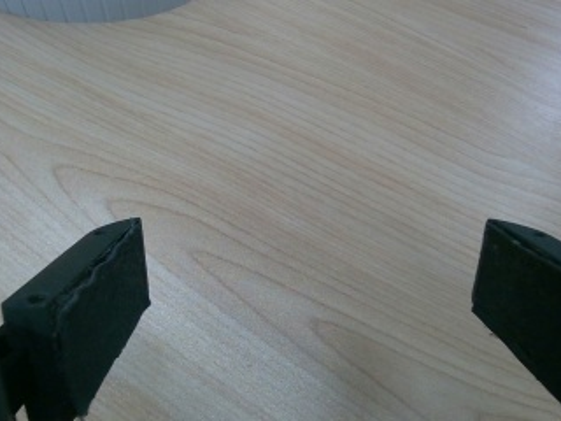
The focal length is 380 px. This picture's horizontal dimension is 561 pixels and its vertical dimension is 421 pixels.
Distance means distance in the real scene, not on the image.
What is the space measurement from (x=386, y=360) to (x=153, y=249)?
8.9 centimetres

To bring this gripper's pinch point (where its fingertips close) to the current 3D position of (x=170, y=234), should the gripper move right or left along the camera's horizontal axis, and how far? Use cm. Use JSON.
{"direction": "left", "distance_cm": 4.8}

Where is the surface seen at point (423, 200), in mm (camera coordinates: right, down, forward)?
(63, -4, 168)

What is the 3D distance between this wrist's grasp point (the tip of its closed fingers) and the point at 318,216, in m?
0.044

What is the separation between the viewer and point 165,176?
6.13 inches

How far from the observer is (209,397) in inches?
4.40

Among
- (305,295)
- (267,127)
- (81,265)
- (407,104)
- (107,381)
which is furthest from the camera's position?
(407,104)

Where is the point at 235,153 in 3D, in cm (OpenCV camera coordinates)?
(-2.0, -2.5, 16.8)

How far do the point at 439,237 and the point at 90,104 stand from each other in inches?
6.47

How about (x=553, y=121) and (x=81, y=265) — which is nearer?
(x=81, y=265)

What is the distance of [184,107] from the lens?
7.09 inches

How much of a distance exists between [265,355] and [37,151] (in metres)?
0.122

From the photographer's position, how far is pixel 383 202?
16.4 centimetres

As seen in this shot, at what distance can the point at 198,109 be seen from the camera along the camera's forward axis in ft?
0.594

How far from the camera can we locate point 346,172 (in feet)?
0.561

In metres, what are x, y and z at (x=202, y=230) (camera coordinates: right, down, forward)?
(-0.029, 0.008, 0.144)

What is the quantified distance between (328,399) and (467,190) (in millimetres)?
114

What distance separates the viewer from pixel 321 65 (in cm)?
21.5

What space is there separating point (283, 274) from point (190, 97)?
4.00 inches

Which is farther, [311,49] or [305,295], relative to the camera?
[311,49]

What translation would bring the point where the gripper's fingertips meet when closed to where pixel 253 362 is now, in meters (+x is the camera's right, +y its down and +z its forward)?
(-0.016, 0.041, 0.007)

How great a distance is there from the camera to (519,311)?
0.078 m

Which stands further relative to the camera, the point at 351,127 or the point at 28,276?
the point at 351,127

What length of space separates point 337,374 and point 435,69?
0.625ft

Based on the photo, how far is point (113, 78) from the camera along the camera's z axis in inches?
7.28

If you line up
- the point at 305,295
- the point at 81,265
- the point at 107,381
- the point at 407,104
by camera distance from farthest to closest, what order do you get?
the point at 407,104
the point at 305,295
the point at 107,381
the point at 81,265

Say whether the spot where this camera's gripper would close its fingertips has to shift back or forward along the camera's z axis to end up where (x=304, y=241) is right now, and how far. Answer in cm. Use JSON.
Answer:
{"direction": "forward", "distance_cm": 3.5}
